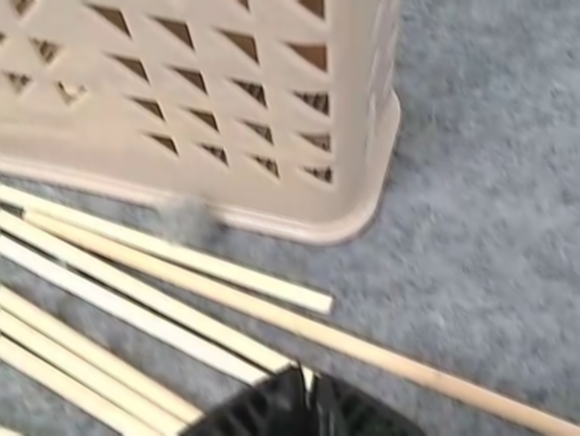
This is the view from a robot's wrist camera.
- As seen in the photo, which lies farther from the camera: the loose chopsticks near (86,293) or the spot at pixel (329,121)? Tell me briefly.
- The loose chopsticks near (86,293), by depth.
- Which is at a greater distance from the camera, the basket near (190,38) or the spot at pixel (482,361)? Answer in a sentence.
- The spot at pixel (482,361) sits farther back.
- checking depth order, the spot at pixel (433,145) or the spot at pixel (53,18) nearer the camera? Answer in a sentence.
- The spot at pixel (53,18) is in front.
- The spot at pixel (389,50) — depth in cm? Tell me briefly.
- Roughly 19.7 centimetres from the viewpoint.
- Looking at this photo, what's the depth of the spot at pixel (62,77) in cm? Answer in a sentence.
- The camera is 18.4 centimetres from the spot at pixel (62,77).
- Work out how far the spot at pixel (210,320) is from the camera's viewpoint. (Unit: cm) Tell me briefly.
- About 20.0 centimetres.
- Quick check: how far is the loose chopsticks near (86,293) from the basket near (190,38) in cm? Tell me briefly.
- Roughly 9.0 centimetres.
